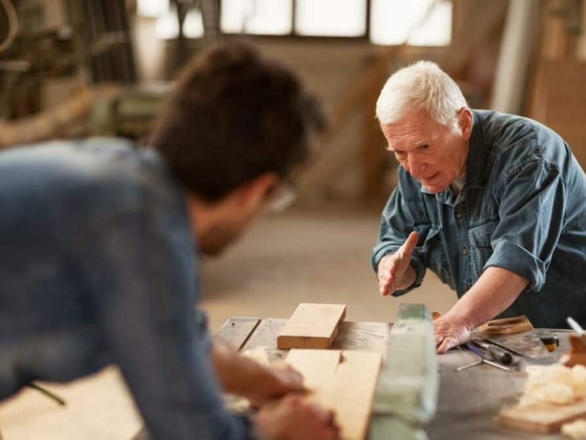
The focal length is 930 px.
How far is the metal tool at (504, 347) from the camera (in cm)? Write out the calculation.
Edge pixels: (483, 339), (530, 358)
True size across the view ≈ 12.4 cm
Size in pixels = √((530 − 483)² + (358 − 339)²) = 51 px
Depth = focal length × true size ÷ size in pixels = 930 × 12.4 ÷ 51 = 226.1 cm
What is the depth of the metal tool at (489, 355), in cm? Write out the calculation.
Edge pixels: (458, 368), (510, 369)
True size across the view ≈ 12.7 cm
Size in pixels = √((510 − 458)² + (369 − 368)²) = 52 px
Depth = focal length × true size ÷ size in pixels = 930 × 12.7 ÷ 52 = 227.1 cm
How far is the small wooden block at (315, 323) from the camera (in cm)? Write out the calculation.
Edge pixels: (277, 348), (345, 305)
True size across the view ≈ 20.2 cm
Size in pixels = √((345 − 277)² + (348 − 305)²) = 80 px
Depth = focal length × true size ÷ size in pixels = 930 × 20.2 ÷ 80 = 234.8 cm
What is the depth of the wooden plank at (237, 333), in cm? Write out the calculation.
Edge pixels: (259, 317), (236, 349)
True size across the view ≈ 10.2 cm
Size in pixels = √((259 − 236)² + (349 − 317)²) = 39 px
Depth = focal length × true size ÷ size in pixels = 930 × 10.2 ÷ 39 = 243.2 cm
